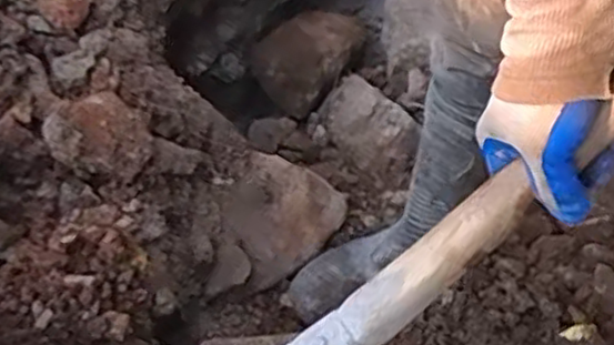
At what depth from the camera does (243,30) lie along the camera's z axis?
124.8 cm

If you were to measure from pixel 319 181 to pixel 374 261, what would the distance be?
13.6 cm

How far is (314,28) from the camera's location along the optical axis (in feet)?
4.27

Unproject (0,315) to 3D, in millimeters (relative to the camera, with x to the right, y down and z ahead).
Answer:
(-256, 119, 685)

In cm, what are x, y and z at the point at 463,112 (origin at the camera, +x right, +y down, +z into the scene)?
(15.5, -5.9, 76.6)

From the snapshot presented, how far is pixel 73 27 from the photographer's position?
0.97 meters

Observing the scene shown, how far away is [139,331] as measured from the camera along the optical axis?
0.75 metres

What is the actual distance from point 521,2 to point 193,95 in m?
0.64

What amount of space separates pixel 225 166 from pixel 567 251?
17.08 inches

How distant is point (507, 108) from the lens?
1.556 feet

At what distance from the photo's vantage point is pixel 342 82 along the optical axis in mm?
1260

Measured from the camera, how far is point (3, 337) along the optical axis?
2.194 ft

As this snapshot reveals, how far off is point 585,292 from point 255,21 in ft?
2.12

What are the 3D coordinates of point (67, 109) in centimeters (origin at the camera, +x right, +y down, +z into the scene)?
(-23.8, -6.4, 80.4)

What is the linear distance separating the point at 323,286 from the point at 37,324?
1.074 ft

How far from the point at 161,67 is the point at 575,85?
0.69 meters

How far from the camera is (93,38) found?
3.208ft

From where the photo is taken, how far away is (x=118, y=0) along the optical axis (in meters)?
1.03
